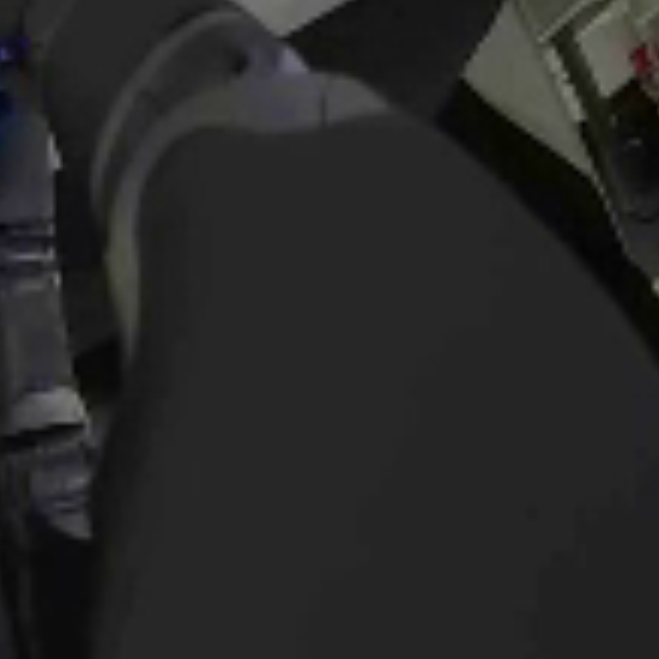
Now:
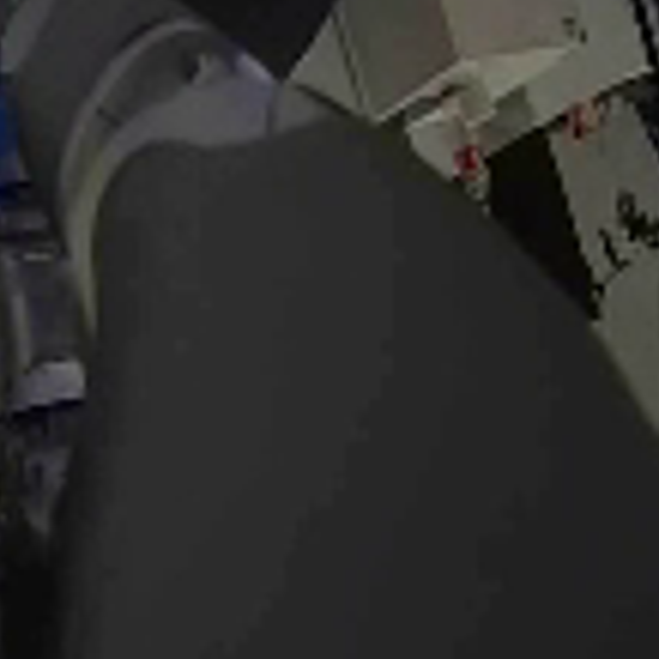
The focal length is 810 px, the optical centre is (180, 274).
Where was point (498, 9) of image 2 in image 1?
out of view
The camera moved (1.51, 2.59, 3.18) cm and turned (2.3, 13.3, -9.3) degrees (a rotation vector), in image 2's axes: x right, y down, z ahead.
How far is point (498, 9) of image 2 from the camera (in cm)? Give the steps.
In image 1: out of view, so can't triangulate
Estimated depth ≈ 134.7 cm
